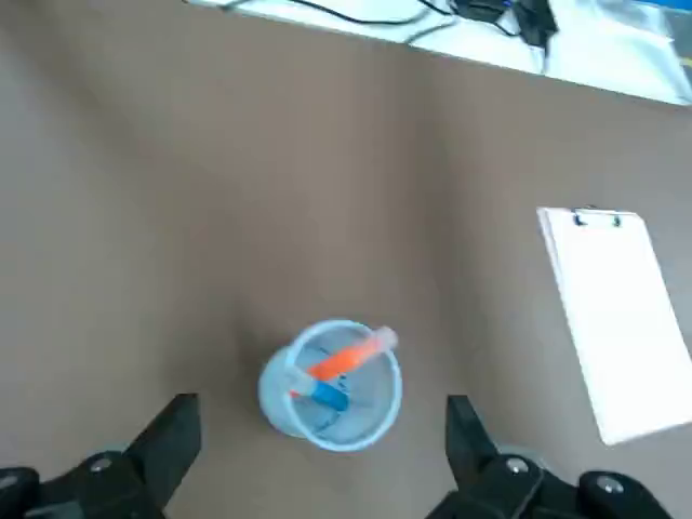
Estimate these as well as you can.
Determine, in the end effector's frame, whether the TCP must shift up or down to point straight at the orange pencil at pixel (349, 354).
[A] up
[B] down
[B] down
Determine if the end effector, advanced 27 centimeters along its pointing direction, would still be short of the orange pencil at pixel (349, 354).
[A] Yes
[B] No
[B] No
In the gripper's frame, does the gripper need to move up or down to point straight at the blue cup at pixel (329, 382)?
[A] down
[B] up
[A] down
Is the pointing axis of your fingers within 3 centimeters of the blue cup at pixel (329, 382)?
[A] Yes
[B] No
[B] No
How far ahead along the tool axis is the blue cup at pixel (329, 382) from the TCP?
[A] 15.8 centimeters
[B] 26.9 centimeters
[A] 15.8 centimeters
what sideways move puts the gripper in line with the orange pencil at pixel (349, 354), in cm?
right by 0.7 centimeters
